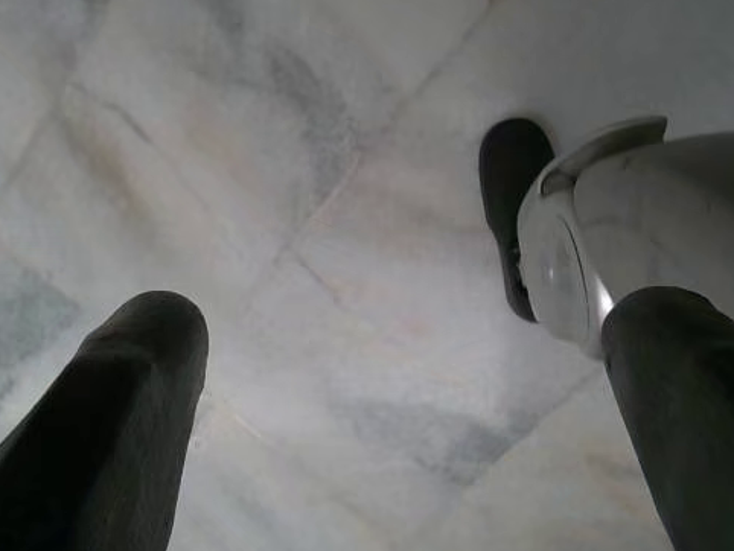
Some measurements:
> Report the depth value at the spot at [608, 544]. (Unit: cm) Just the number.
65.4
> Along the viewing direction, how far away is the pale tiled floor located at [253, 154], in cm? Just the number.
59.5
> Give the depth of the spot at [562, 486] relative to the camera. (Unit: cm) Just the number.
64.3
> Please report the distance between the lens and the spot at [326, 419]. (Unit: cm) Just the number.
65.4
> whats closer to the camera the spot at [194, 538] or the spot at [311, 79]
spot at [311, 79]
